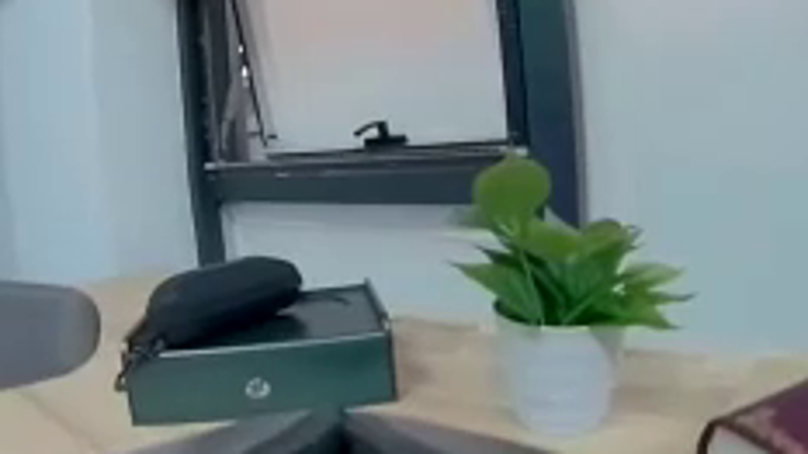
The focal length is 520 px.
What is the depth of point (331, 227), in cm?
119.6
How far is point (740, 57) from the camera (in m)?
0.72
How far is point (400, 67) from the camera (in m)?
1.15
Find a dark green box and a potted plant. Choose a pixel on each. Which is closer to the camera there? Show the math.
Dark green box: at (324, 355), depth ≈ 43.7 cm
Potted plant: at (563, 285), depth ≈ 38.1 cm
Comparison: 38.1 < 43.7
Closer to the camera: potted plant
